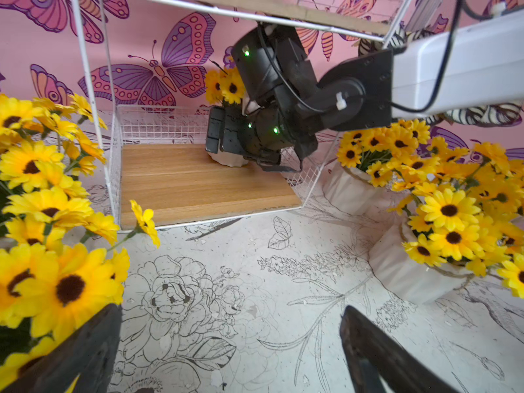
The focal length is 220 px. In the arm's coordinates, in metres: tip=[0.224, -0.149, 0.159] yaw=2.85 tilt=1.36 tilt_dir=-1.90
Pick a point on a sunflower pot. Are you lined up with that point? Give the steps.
Sunflower pot: pixel (229, 160)
Spot straight below the gripper: below the picture
Gap right in the picture ≈ 0.019 m
Gap up in the picture ≈ 0.306 m
Picture right, in the arm's axes = (cos(yaw), sin(yaw)) = (cos(2.85), sin(2.85)) = (-0.958, 0.287)
Picture up, in the arm's axes = (-sin(yaw), cos(yaw)) = (-0.287, -0.958)
Move = gap right × picture right + gap up × picture up = 0.019 × (-0.958, 0.287) + 0.306 × (-0.287, -0.958) = (-0.106, -0.288) m
Target = tip + move = (0.224, -0.149) + (-0.106, -0.288) = (0.118, -0.437) m
Distance to move = √((-0.106)² + (-0.288)²) = 0.307 m
Lined up (within 0.02 m)? 0.307 ≥ 0.02, so no
